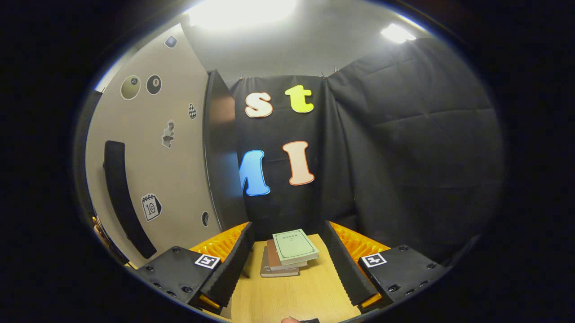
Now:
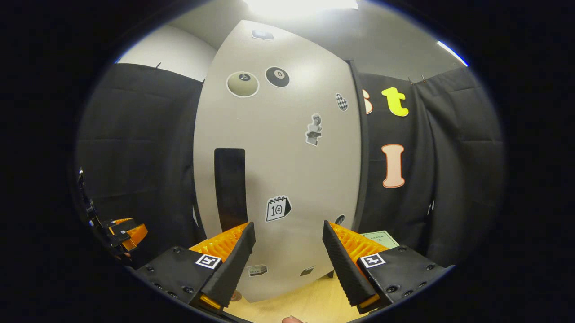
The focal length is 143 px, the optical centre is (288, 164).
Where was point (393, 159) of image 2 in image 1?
[297, 156]
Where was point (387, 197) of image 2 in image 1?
[298, 194]
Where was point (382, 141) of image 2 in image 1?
[283, 140]
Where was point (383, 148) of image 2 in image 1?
[285, 146]
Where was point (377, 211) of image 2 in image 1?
[289, 210]
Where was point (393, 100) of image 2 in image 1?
[297, 98]
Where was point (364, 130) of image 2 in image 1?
[206, 133]
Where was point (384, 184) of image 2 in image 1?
[291, 182]
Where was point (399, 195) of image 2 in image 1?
[313, 191]
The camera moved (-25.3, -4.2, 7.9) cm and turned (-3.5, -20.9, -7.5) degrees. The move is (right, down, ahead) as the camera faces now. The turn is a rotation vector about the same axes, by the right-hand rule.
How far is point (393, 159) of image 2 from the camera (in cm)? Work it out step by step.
Same point in image 1: (297, 156)
Lens distortion: too large to triangulate
Depth ≈ 66.7 cm
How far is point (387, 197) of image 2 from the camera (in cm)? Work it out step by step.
Same point in image 1: (298, 194)
Lens distortion: too large to triangulate
Depth ≈ 67.9 cm
